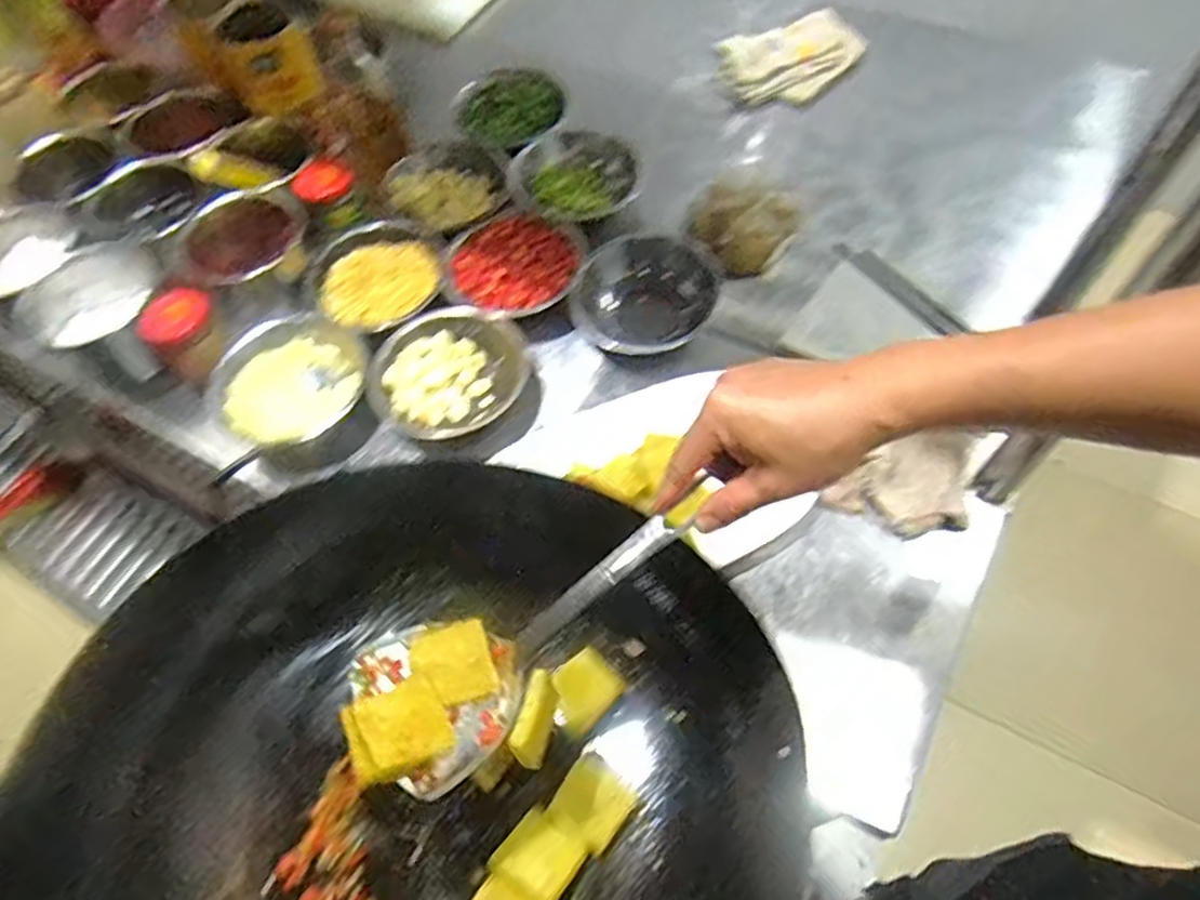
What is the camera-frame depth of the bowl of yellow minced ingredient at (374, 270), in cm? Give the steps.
Edges: (306, 279), (443, 278)
Physical span across the view ≈ 16.3 cm
Span in pixels = sqrt((443 - 306)^2 + (279 - 278)^2) = 137 px
Focal length ≈ 750 px
Distance = focal length * physical span / span in pixels = 750 * 16.3 / 137 = 89.2 cm
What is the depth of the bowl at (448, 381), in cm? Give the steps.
Edges: (366, 374), (530, 374)
Physical span across the view ≈ 18.1 cm
Span in pixels = 530 - 366 = 164 px
Distance = focal length * physical span / span in pixels = 750 * 18.1 / 164 = 82.8 cm
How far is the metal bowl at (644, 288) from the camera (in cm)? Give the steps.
Edges: (568, 295), (719, 295)
Physical span across the view ≈ 17.0 cm
Span in pixels = 719 - 568 = 151 px
Distance = focal length * physical span / span in pixels = 750 * 17.0 / 151 = 84.4 cm
